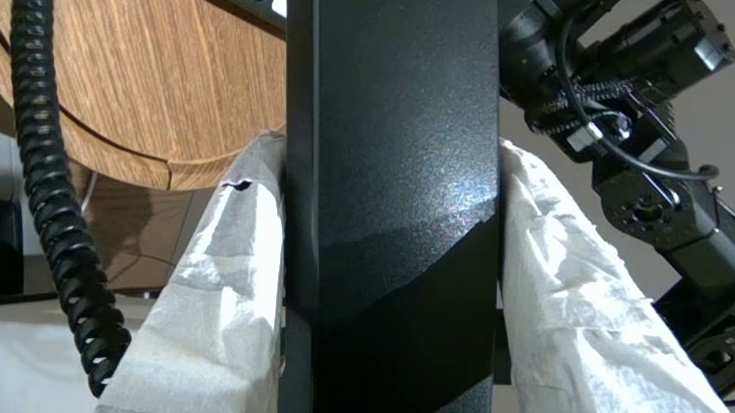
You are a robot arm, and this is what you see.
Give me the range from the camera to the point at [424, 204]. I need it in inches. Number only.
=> 3.9
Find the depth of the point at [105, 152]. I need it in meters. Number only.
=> 0.337
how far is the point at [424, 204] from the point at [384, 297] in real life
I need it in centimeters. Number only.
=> 1.5
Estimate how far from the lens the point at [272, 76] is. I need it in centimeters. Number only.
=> 45.0
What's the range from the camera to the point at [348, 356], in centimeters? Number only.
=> 9.7
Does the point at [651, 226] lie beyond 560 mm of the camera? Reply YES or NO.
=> NO
